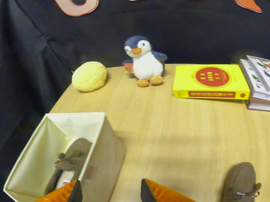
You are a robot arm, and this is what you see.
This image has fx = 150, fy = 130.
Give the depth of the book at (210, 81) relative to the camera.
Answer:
47.7 centimetres
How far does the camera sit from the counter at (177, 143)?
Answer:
39.1 centimetres
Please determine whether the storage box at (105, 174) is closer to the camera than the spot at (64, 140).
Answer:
yes
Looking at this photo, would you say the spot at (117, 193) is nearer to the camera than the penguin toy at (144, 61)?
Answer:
yes
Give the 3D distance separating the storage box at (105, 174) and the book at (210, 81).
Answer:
46.0 centimetres
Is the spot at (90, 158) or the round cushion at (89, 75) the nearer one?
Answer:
the spot at (90, 158)
